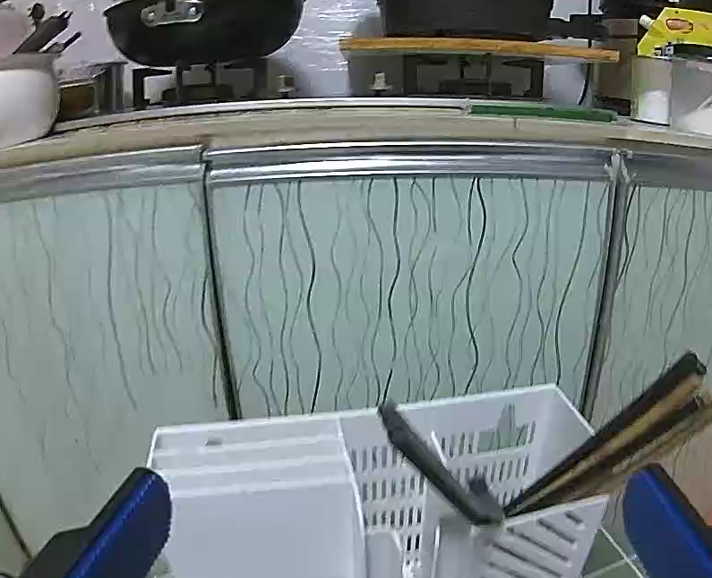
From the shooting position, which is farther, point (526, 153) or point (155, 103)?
point (155, 103)

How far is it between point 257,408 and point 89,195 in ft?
1.07

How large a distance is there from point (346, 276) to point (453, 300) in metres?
0.12

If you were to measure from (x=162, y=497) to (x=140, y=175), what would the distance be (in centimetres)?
51.9

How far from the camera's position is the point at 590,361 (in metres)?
0.64

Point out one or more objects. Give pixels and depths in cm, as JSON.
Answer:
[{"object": "utensil caddy", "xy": [341, 537], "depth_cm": 25.3}]

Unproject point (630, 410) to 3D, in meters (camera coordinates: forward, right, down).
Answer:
(0.248, 0.137, 0.060)

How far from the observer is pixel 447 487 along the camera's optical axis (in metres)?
0.22

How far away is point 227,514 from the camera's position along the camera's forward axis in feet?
0.81

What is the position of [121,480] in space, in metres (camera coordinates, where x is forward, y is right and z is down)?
(0.710, -0.343, 0.270)

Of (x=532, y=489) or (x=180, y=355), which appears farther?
(x=180, y=355)

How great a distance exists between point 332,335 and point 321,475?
0.38m

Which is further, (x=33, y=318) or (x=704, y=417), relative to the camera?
(x=33, y=318)

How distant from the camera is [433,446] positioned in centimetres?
31.3

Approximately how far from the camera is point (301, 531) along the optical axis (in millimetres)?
251

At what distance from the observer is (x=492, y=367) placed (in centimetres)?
64.6

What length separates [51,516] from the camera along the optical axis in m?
0.74

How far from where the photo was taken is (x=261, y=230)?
585mm
